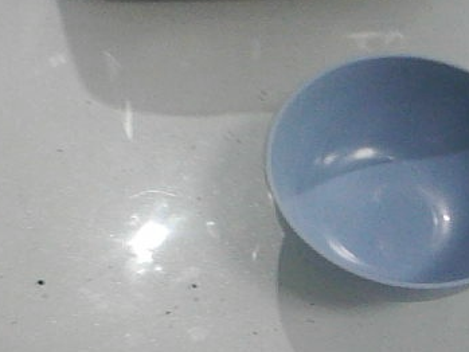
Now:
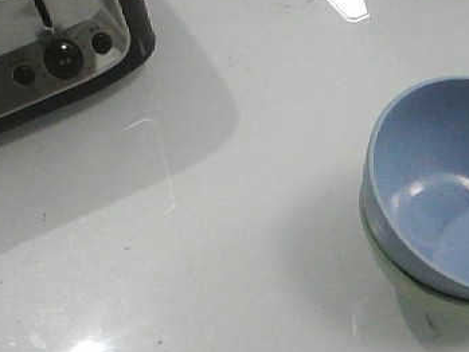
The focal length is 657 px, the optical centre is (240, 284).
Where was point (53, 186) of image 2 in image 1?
[280, 65]
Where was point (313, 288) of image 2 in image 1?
out of view
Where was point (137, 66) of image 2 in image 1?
out of view
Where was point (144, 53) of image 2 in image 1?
out of view
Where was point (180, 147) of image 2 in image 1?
hidden
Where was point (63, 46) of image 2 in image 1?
out of view
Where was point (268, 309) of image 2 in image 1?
out of view
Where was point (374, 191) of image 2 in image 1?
out of view
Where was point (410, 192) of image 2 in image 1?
out of view
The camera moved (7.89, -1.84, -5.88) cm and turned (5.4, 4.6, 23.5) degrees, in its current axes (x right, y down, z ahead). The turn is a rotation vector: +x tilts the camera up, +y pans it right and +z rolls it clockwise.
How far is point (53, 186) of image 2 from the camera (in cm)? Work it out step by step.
Same point in image 1: (280, 65)
Lens distortion: small
Without the rotation = (280, 65) rotated by (-5.4, -4.6, -23.5) degrees = (152, 142)
Parallax in x = 152 − 53 = 99 px
Pixels from centre = 152 − 240 = -88 px
Depth = (focal length × move right − pixels from centre × move ahead) / parallax = (657 × 7.89 − (-88) × (-5.88)) / 99 = (5183.73 − 517.44) / 99 = 4666.29 / 99 = 47.1 cm
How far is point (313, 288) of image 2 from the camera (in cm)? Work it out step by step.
Same point in image 1: out of view, so can't triangulate
Estimated depth ≈ 40.8 cm
